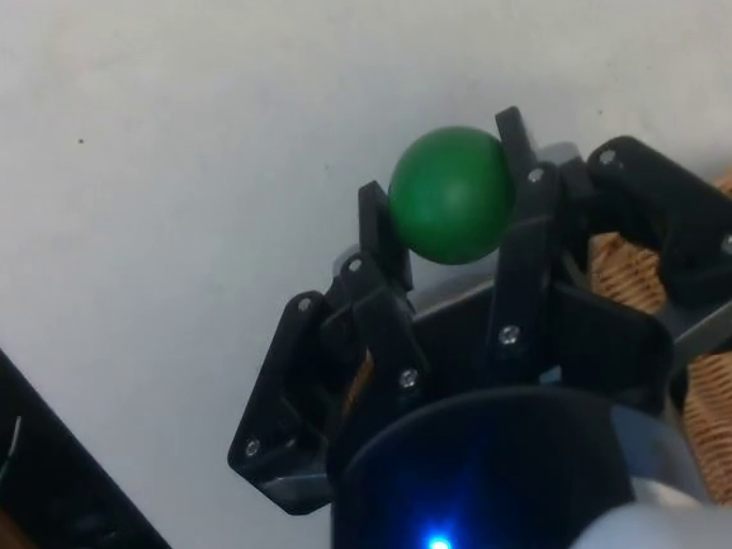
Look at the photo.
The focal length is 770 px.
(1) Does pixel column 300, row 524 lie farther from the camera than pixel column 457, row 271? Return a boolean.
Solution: true
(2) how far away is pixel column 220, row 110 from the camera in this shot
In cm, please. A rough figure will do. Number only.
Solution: 43
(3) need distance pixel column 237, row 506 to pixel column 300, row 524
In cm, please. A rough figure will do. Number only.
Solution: 5
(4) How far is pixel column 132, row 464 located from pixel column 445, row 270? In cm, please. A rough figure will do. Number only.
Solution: 32
